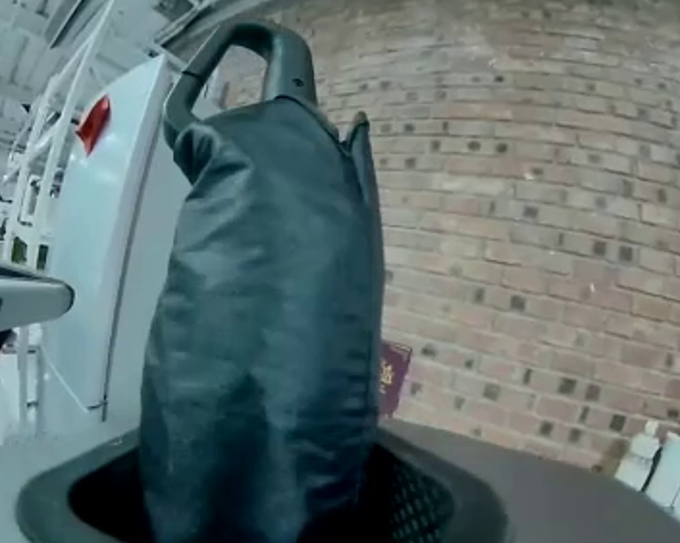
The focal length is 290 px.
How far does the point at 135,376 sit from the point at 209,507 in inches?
29.20

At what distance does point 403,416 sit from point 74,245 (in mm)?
1054

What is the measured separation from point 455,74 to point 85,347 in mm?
1335

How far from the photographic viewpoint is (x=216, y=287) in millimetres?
65

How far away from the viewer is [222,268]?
0.07m

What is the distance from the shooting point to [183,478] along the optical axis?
0.06 meters

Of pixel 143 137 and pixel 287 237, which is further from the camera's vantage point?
pixel 143 137

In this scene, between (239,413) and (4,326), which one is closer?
(239,413)

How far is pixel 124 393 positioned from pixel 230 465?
29.84 inches

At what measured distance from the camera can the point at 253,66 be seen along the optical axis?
1221 millimetres

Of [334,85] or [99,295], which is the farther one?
[334,85]

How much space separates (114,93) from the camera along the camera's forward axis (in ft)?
1.82

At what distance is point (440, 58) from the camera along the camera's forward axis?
34.86 inches

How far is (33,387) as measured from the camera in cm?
67.9

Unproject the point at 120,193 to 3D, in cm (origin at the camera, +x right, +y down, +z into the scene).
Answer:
(-45.4, -17.2, 48.5)

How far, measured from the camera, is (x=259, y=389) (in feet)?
0.20

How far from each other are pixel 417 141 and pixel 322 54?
0.60m

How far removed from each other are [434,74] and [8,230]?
2319 mm

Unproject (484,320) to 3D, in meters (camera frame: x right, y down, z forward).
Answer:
(0.393, 0.129, 0.781)

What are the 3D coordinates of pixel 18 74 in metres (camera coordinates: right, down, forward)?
(-3.586, -2.470, 1.653)

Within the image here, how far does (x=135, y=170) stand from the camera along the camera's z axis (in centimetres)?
50.2

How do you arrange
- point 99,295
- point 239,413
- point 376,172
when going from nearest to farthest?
1. point 239,413
2. point 99,295
3. point 376,172

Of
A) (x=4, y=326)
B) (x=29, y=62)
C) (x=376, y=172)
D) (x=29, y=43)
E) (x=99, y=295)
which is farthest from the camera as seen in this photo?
(x=29, y=62)
